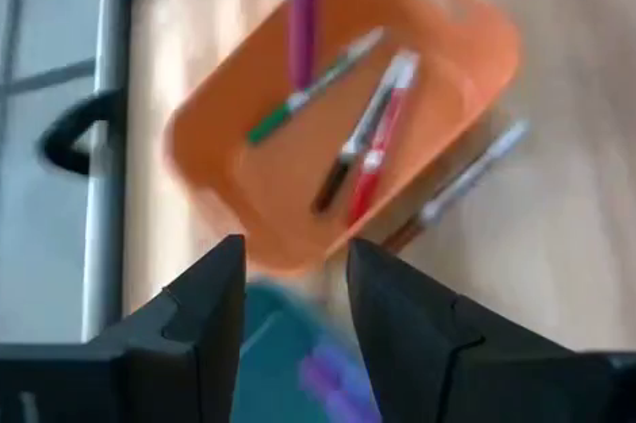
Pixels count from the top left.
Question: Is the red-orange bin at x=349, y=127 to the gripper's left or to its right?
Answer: right

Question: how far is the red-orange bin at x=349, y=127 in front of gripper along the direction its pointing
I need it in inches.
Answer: 9.4

